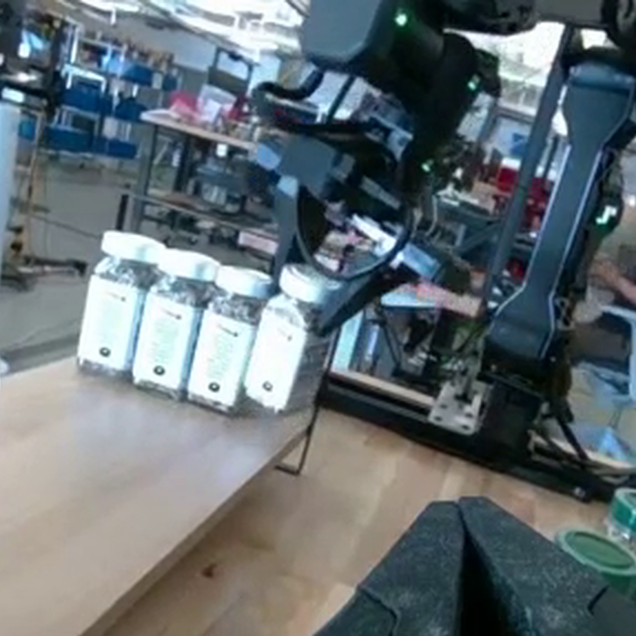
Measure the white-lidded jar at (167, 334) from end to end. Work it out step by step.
Actual span ~ 11.0 cm
Opposite edges: (152, 389), (191, 250)
Span in the image = sqrt((191 - 152)**2 + (389 - 250)**2) = 144 px
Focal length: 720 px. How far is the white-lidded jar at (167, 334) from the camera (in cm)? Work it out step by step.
Depth = focal length * actual span / span in the image = 720 * 11.0 / 144 = 55.0 cm
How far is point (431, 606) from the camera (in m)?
0.070
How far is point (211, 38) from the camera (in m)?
3.917
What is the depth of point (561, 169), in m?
0.681
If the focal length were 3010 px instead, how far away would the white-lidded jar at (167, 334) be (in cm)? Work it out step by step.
Depth = focal length * actual span / span in the image = 3010 * 11.0 / 144 = 229.9 cm
